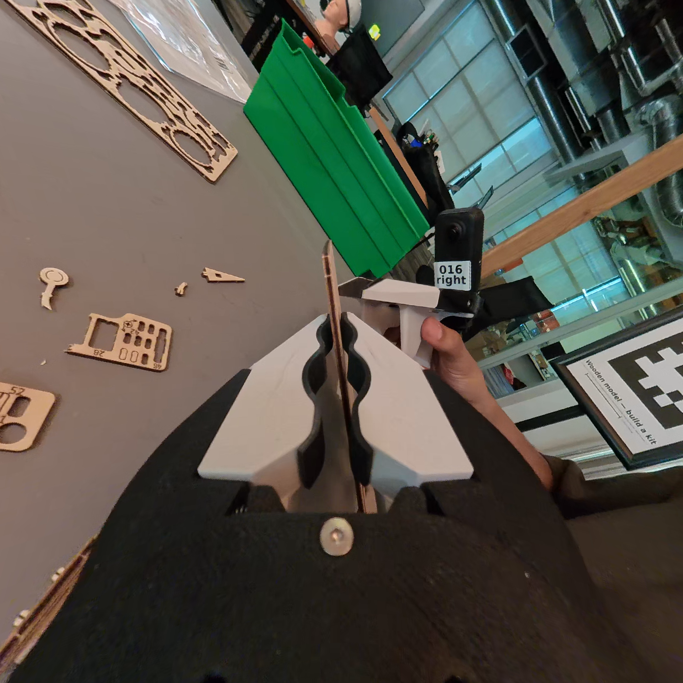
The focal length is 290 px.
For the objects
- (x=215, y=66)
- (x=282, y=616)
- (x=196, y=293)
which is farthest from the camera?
(x=215, y=66)

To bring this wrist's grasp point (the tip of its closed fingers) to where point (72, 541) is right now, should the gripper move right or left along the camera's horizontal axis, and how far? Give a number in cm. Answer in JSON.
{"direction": "left", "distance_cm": 9.4}

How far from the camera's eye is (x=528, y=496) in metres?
0.060

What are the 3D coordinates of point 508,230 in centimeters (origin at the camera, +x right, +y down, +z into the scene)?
(291.9, -193.3, 499.8)

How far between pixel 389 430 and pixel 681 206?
434.6 centimetres

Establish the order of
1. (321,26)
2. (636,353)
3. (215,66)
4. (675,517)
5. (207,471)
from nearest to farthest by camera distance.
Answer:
(207,471)
(675,517)
(215,66)
(636,353)
(321,26)

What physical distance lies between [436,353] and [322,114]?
1.014 feet

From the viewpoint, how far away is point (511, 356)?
3.495m

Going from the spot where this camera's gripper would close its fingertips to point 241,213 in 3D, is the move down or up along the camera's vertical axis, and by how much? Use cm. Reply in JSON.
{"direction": "up", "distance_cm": 10.5}

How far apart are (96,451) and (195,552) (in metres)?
0.101

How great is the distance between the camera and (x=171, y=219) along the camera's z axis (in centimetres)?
20.1

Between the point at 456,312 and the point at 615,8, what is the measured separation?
462.6cm

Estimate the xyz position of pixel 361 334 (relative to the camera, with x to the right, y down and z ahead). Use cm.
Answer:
(0.8, -0.3, 11.3)

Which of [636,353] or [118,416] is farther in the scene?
[636,353]

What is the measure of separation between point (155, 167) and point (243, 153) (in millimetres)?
145

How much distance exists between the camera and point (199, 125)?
0.277 meters

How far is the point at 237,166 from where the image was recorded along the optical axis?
0.302m

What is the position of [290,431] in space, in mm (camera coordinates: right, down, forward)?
(-13, 23, 74)

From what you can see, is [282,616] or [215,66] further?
[215,66]

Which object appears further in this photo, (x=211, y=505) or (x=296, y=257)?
(x=296, y=257)

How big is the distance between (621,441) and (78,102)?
0.887 m

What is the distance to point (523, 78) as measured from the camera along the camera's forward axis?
14.358 ft

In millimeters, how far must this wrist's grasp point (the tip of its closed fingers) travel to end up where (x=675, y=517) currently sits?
312

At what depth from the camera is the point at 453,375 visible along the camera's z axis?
10.45 inches

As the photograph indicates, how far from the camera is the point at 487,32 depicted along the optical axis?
4788 mm

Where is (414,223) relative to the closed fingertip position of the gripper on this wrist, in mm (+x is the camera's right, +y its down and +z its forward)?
(135, -205, 381)

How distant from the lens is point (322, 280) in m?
0.334
